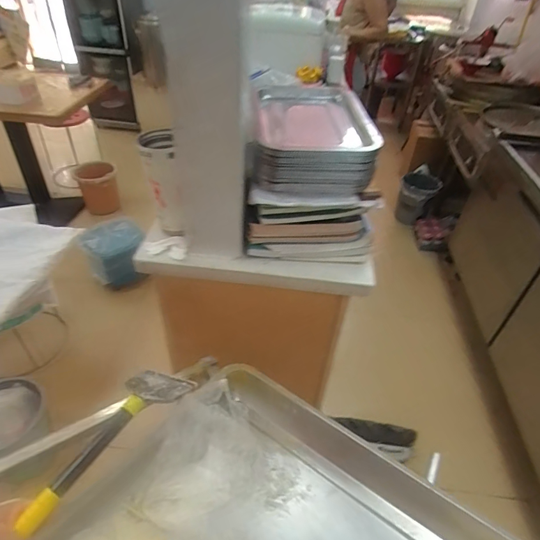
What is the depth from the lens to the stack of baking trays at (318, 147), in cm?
66.6
